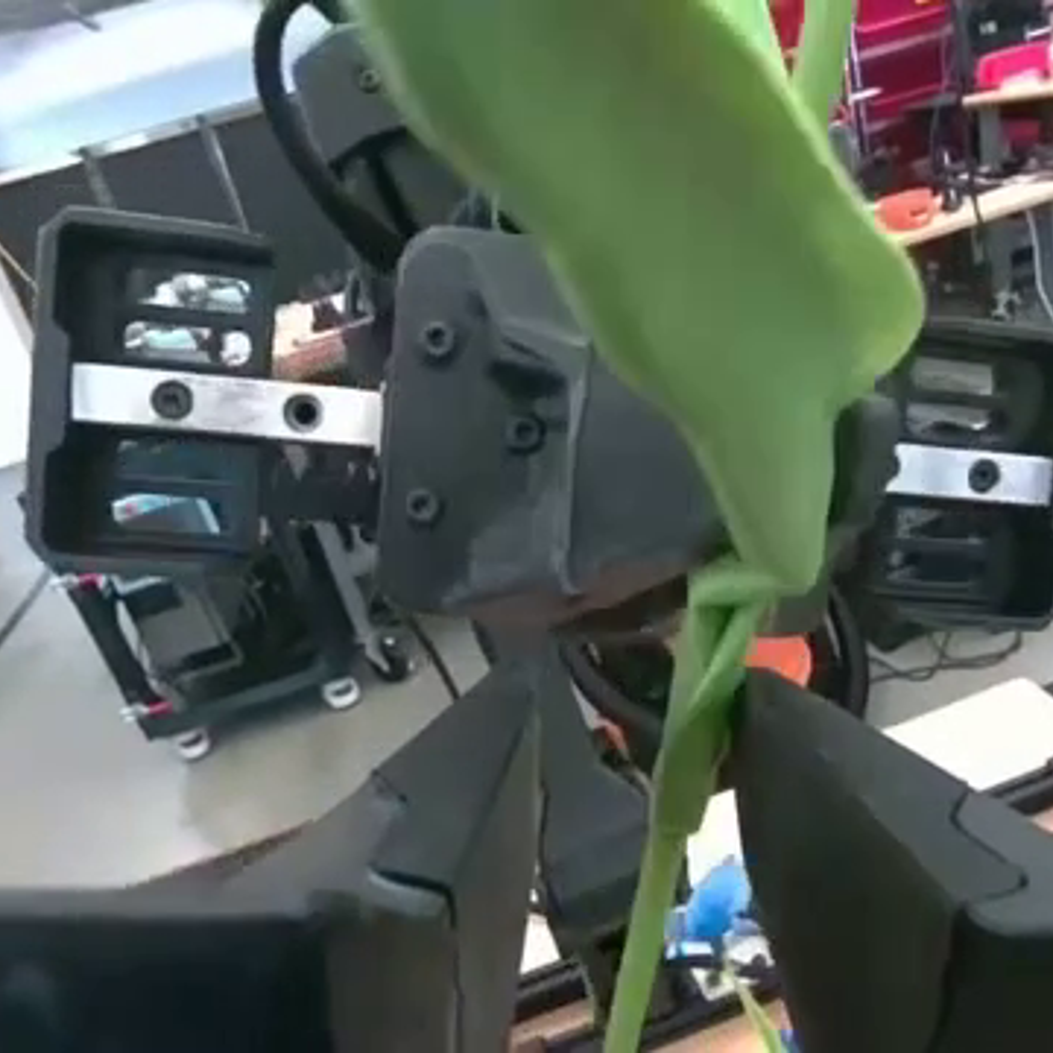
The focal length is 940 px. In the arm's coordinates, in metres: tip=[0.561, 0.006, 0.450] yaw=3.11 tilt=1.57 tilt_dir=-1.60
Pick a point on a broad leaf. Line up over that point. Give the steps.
Broad leaf: at (723, 267)
Where the gripper would land: (642, 691)
Gap right in the image ≈ 0.017 m
Gap up in the image ≈ -0.025 m (measured in the arm's xy plane; from this camera angle, the point appears above the landing spot)
Image right, in the arm's axes = (cos(yaw), sin(yaw)) = (cos(3.11), sin(3.11)) = (-1.000, 0.032)
Image up, in the arm's axes = (-sin(yaw), cos(yaw)) = (-0.032, -1.000)
Move = gap right · image right + gap up · image up = 0.017 · (-1.000, 0.032) + (-0.025) · (-0.032, -1.000) = (-0.016, 0.026) m
Goal = tip + move = (0.561, 0.006) + (-0.016, 0.026) = (0.545, 0.032) m
Distance to move = √((-0.016)² + 0.026²) = 0.031 m
Lined up before the move (within 0.02 m)? 0.031 ≥ 0.02, so no
